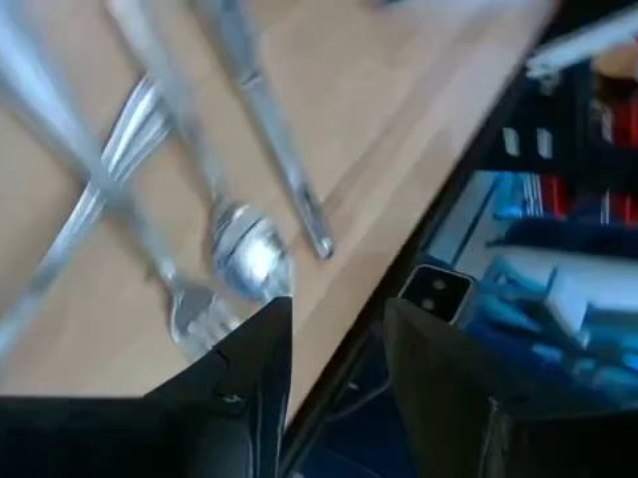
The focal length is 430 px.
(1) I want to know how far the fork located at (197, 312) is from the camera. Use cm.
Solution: It's about 19.0 centimetres away.
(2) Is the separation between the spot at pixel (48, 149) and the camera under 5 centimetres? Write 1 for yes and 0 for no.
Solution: 0
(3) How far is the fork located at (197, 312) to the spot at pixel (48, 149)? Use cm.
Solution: About 9.1 centimetres apart.
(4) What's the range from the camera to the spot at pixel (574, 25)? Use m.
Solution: Around 0.506 metres.
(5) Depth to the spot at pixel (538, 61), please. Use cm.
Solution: I'd say 46.9 centimetres.
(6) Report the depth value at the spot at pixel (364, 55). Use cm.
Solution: Looks like 25.1 centimetres.
